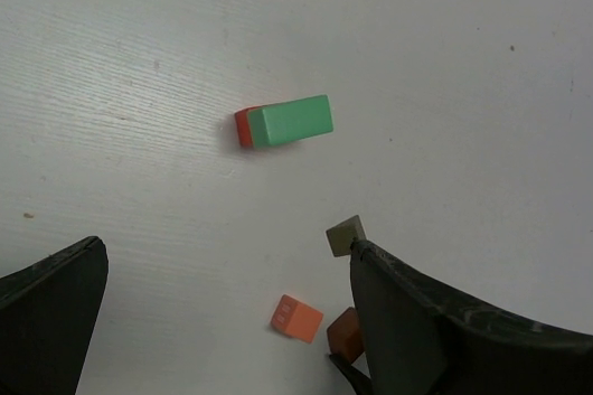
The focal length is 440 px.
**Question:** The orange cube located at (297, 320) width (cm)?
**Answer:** Maybe 4.0 centimetres.

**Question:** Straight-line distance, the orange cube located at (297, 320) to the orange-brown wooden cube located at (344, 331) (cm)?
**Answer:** roughly 6.0 centimetres

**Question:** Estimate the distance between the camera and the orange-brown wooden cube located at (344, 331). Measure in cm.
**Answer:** 41.0 centimetres.

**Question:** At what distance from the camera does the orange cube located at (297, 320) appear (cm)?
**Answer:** The camera is 38.0 centimetres from the orange cube located at (297, 320).

